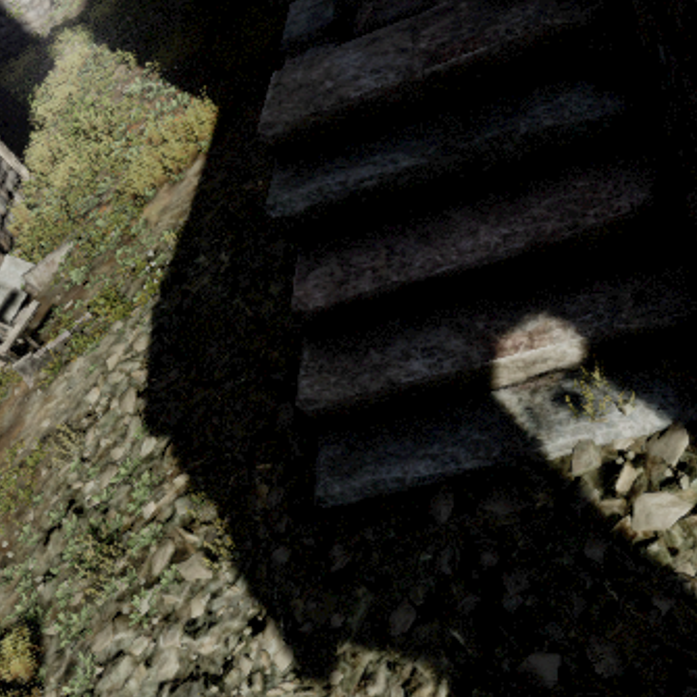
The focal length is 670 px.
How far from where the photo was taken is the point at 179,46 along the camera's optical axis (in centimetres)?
1003

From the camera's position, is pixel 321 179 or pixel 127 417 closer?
pixel 321 179

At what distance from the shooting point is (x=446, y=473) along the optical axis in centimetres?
372

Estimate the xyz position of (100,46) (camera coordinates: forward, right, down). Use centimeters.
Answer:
(1222, -417, -512)

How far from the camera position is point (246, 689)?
144 inches

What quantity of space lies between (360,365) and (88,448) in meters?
2.90

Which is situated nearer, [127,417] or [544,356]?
[544,356]

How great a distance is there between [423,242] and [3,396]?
4.97 metres

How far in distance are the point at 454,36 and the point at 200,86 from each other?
569cm

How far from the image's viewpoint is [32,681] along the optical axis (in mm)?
4468

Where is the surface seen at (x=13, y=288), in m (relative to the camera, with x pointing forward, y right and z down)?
(7.78, -3.65, -0.64)

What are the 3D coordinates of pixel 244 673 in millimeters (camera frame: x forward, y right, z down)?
(3717, -577, 1838)

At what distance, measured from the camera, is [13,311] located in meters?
7.72

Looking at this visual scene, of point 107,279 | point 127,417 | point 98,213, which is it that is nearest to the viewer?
point 127,417

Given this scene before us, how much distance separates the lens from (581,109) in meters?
3.79

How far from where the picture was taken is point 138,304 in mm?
6727

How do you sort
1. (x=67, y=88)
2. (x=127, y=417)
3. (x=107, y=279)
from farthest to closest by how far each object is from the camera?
(x=67, y=88) → (x=107, y=279) → (x=127, y=417)

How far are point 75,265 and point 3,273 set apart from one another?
880 mm

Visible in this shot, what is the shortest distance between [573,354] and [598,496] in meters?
0.83

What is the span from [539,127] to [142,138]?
256 inches

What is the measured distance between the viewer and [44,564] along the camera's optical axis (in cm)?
516

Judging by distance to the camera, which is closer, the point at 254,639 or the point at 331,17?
the point at 254,639

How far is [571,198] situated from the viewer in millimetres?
3793
